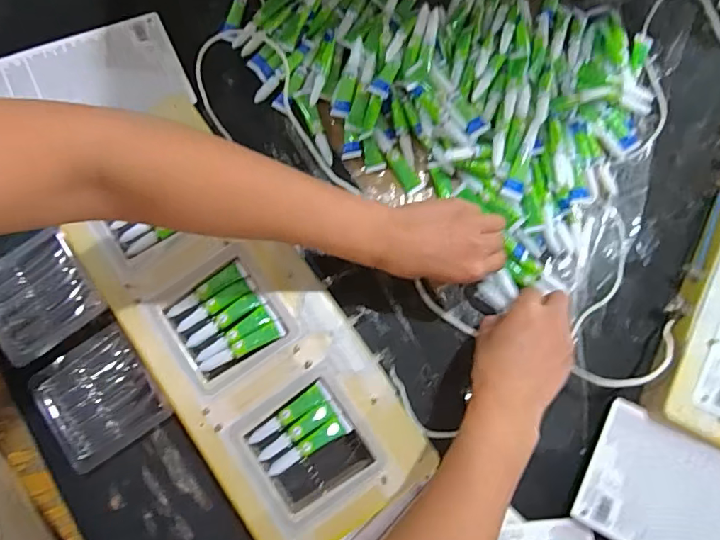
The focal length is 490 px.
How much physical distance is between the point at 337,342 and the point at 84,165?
25.3 cm

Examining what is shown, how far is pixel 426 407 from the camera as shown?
473mm

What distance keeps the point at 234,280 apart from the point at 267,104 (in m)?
0.199

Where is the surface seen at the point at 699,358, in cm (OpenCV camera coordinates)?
(30.6, 8.0, 46.8)

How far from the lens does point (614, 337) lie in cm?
50.0

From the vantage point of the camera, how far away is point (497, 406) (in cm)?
37.4

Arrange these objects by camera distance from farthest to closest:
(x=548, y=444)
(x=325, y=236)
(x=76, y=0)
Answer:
(x=76, y=0), (x=548, y=444), (x=325, y=236)

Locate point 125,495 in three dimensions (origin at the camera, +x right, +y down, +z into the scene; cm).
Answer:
(-21.9, 21.0, 43.4)

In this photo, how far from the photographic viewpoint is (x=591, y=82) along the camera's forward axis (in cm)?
52.5

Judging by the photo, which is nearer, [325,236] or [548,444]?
[325,236]

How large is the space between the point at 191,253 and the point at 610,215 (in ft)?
1.373

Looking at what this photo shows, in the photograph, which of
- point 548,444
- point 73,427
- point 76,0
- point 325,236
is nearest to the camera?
point 325,236

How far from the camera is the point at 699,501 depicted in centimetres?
45.5

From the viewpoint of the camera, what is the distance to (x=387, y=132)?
50.4 centimetres

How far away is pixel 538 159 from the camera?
1.624ft

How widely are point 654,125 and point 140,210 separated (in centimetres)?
51.8

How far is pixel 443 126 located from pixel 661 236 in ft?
0.824

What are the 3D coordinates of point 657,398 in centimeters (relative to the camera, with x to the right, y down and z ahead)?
(27.0, 11.8, 46.7)

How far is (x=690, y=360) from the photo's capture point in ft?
1.536

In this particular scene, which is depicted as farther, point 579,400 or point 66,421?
point 579,400

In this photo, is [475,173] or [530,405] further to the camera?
[475,173]

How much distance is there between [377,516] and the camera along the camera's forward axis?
0.430 metres

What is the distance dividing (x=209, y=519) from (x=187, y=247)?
25.2 cm
